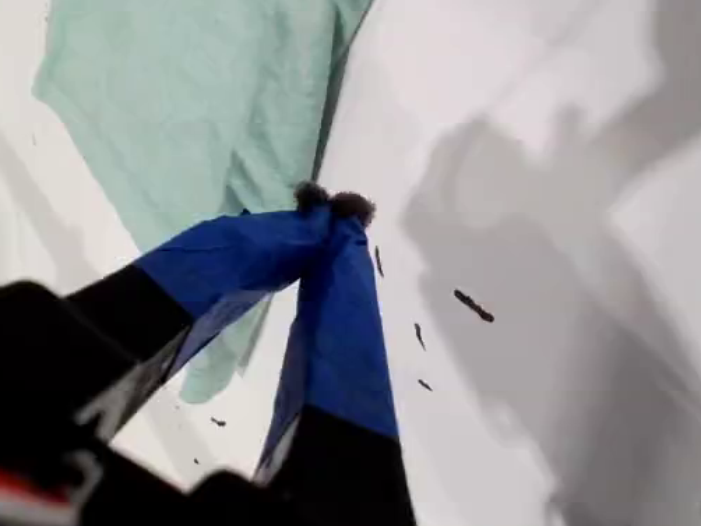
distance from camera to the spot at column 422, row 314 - 0.240 m
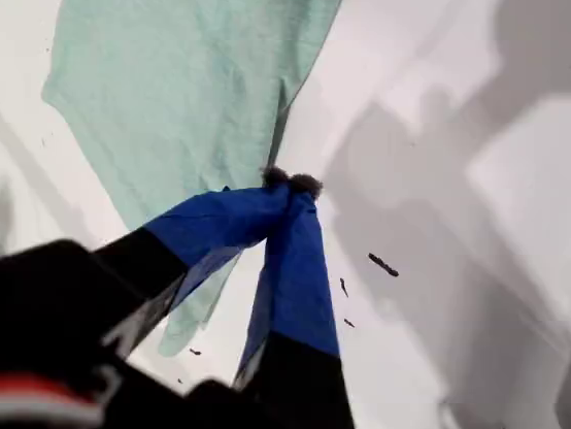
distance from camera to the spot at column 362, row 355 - 0.238 m
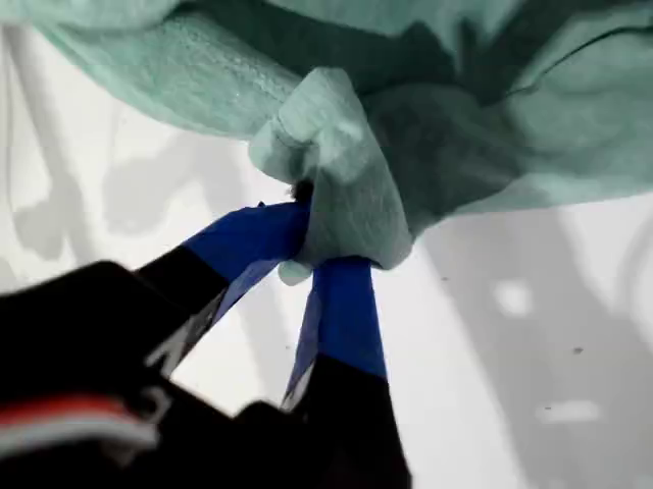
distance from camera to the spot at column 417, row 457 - 0.243 m
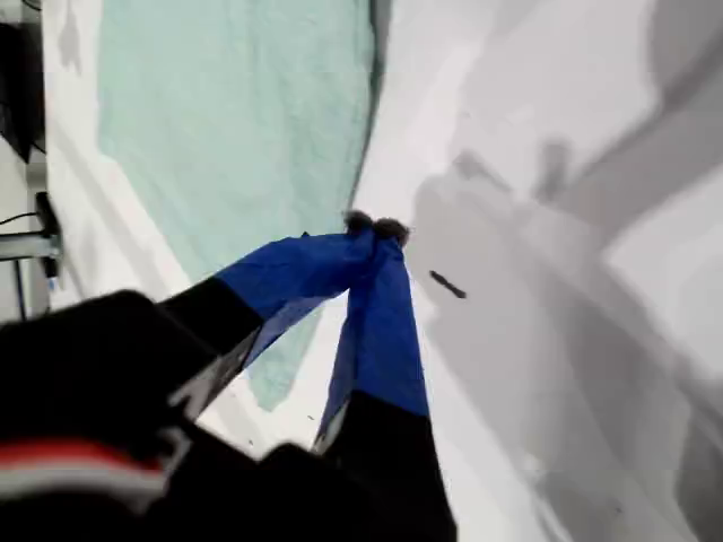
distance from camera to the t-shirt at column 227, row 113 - 0.269 m
